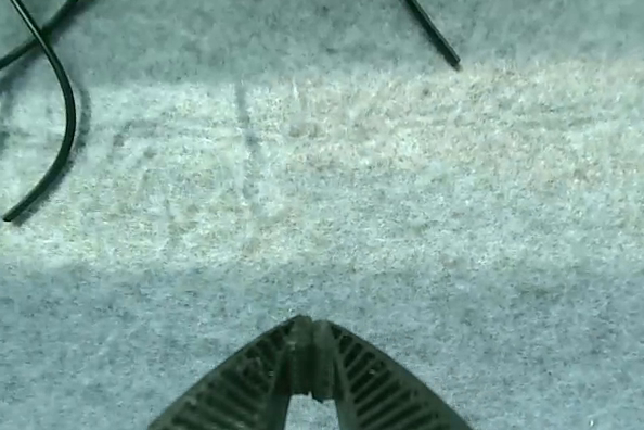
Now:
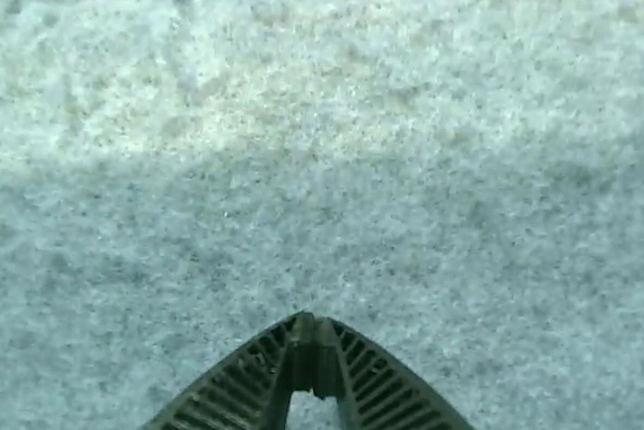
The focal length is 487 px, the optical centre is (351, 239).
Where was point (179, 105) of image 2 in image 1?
[254, 229]
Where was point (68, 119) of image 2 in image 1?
[169, 234]
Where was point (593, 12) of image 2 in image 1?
[556, 171]
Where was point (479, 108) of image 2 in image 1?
[471, 239]
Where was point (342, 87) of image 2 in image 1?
[373, 220]
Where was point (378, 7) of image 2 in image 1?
[401, 160]
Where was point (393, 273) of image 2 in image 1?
[407, 354]
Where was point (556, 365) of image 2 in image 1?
[516, 418]
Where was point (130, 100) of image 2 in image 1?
[217, 223]
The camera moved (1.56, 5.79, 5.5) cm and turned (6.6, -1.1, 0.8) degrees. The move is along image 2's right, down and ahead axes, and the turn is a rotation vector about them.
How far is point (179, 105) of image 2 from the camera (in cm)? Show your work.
In image 1: (254, 229)
Lens distortion: small
With the camera's turn undone = (254, 229) rotated by (-6.6, 1.1, -0.8) degrees = (264, 286)
Disparity in y = 286 - 105 = 181 px
Pixels from centre = 286 - 239 = 47 px
Depth = (focal length * move down - pixels from centre * move ahead) / disparity = (487 * 5.79 - 47 * 5.5) / 181 = (2819.73 - 258.5) / 181 = 2561.23 / 181 = 14.2 cm
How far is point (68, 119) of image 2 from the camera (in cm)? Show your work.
In image 1: (169, 234)
Lens distortion: small
With the camera's turn undone = (169, 234) rotated by (-6.6, 1.1, -0.8) degrees = (179, 293)
Disparity in y = 293 - 119 = 174 px
Pixels from centre = 293 - 239 = 54 px
Depth = (focal length * move down - pixels from centre * move ahead) / disparity = (487 * 5.79 - 54 * 5.5) / 174 = (2819.73 - 297) / 174 = 2522.73 / 174 = 14.5 cm
